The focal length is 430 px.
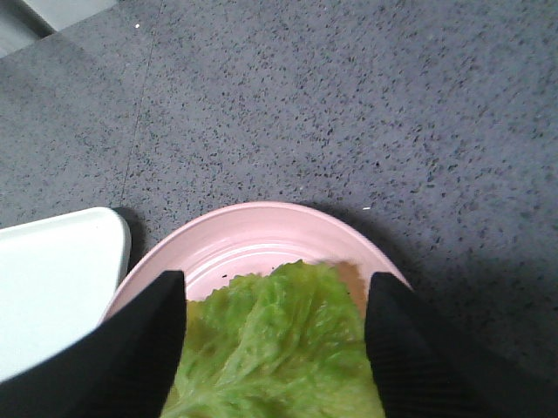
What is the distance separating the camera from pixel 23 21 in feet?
1.641

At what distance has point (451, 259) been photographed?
205 millimetres

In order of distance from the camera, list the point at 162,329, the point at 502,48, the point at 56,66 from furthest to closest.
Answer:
the point at 56,66
the point at 502,48
the point at 162,329

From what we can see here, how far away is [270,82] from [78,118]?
20.6 centimetres

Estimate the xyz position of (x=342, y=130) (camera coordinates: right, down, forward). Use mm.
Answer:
(39, -41, 267)

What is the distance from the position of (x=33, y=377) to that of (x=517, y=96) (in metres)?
0.244

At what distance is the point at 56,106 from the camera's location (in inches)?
17.25

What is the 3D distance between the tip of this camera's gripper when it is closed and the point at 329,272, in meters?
0.090

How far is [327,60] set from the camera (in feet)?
0.984

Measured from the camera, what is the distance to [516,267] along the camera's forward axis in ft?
0.633

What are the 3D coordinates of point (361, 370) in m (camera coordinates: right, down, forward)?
(0.037, 0.077, 0.192)

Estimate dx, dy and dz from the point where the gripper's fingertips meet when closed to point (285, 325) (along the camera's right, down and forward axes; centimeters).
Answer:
(0.3, 3.3, 9.0)

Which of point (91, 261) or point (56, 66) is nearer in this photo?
point (91, 261)

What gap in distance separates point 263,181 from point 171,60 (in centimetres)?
17.6

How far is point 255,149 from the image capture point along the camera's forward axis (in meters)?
0.293

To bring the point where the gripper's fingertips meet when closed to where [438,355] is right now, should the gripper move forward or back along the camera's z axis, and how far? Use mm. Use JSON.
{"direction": "back", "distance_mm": 43}

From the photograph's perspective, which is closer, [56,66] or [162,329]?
[162,329]

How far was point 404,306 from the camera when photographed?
0.096 m

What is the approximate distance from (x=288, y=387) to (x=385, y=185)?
4.49 inches

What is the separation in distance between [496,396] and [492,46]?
23.6cm

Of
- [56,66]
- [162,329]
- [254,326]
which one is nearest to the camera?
[162,329]

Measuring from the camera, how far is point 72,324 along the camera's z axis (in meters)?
0.296

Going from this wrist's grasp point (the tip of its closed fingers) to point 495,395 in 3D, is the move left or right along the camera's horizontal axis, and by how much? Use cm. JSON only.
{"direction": "right", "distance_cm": 3.2}

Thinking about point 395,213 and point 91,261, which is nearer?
point 395,213

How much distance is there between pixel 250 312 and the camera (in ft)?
0.730

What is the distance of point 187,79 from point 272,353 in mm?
242

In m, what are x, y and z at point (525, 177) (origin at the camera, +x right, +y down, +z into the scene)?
(0.119, -0.009, 0.210)
